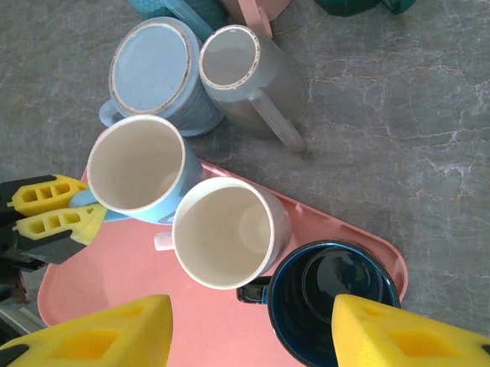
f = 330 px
Tell me the name of whichever is closer to the gripper's fingertips, the pale blue mug at (196, 6) or the dark blue mug at (324, 269).
the dark blue mug
Is the light blue mug at (143, 168) within reach for the gripper fingertips if they can only go 330 mm in a straight line? (yes/no)
yes
